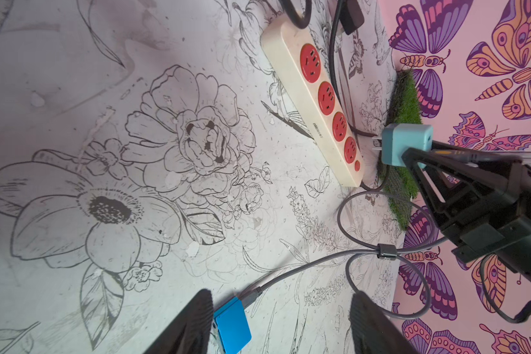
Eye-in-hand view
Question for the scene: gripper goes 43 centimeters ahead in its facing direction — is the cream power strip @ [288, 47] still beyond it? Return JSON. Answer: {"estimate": false}
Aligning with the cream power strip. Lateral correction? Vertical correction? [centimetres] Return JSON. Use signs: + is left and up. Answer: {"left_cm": -0.5, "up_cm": 10.1}
